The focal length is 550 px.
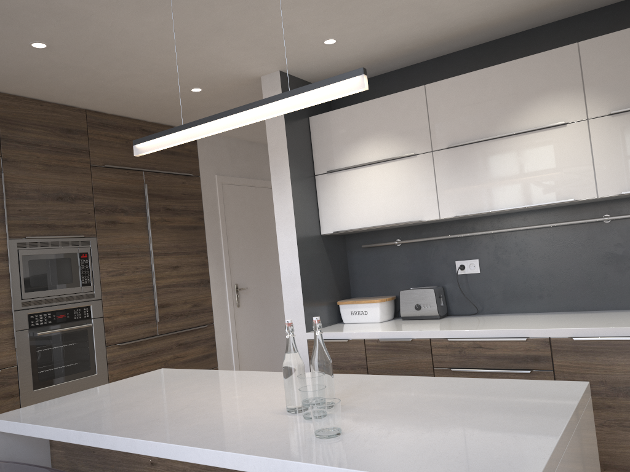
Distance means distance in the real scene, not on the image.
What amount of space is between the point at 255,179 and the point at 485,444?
429 centimetres

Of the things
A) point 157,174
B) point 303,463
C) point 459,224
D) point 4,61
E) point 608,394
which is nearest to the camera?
point 303,463

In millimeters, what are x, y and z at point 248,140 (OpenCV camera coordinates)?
(-634, -916, 5227)

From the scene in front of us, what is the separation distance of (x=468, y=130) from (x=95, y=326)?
106 inches

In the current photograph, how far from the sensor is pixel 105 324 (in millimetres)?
3728

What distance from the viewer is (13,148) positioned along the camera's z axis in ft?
10.9

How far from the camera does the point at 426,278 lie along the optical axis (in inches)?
140

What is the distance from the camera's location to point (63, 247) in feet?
11.6

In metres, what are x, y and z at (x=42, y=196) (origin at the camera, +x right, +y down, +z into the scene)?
(-1.73, -0.25, 3.45)

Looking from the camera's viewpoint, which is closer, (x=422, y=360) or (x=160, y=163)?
(x=422, y=360)

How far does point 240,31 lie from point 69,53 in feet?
2.99

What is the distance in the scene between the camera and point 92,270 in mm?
3696

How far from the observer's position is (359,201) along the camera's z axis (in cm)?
345

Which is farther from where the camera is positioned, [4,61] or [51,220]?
[51,220]

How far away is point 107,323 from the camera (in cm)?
375

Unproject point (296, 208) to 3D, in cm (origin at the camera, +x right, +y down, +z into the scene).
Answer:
(-11, -18, 342)

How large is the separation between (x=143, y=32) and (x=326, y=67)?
3.94 ft

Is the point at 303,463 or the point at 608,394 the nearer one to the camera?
the point at 303,463

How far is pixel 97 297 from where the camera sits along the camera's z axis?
12.1 ft

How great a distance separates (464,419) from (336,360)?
6.26 ft

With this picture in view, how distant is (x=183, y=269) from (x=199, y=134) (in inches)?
104

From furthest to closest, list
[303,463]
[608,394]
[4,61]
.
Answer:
1. [4,61]
2. [608,394]
3. [303,463]

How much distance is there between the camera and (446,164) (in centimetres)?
314
